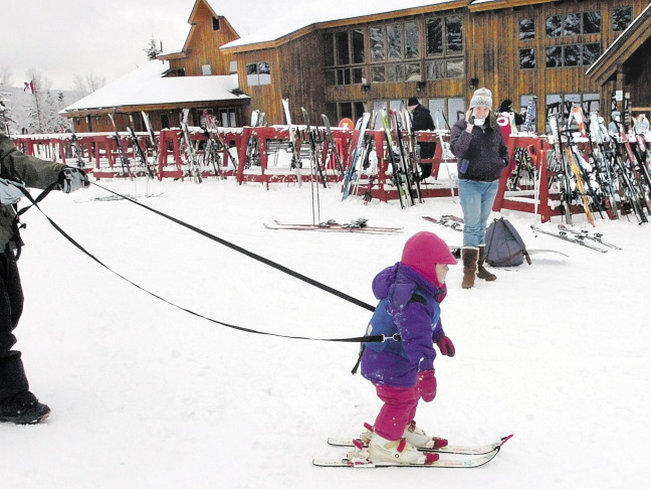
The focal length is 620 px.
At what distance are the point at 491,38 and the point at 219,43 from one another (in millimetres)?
17433

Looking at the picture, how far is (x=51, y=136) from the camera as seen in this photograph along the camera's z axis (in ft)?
69.0

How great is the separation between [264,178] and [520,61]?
11926 millimetres

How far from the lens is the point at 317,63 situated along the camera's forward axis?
2808cm

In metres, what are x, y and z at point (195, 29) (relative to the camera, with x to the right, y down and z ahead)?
(-7.16, -11.91, 34.86)

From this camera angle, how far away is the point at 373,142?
11.4 meters

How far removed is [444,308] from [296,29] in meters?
23.9

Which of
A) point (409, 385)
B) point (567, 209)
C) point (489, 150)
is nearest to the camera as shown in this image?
point (409, 385)

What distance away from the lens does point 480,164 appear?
5.82 metres

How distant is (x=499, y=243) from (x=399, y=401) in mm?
4175

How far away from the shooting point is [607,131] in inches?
373

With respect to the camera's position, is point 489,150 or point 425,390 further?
point 489,150

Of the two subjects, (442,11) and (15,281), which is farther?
(442,11)

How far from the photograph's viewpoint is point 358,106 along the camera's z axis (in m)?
27.9

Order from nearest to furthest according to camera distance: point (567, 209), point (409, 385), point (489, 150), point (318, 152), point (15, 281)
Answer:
point (409, 385), point (15, 281), point (489, 150), point (567, 209), point (318, 152)

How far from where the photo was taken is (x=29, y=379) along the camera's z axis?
3.88 meters

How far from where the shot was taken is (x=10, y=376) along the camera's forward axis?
10.6 ft

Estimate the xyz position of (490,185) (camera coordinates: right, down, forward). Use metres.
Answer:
(1.63, -0.58, 5.97)

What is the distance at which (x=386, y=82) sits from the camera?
1026 inches

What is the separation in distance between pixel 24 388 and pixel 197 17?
34367 mm

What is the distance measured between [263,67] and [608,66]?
16.6 metres

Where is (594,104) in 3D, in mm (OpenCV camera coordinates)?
(9085, -4734, 20318)

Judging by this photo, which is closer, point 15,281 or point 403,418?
point 403,418
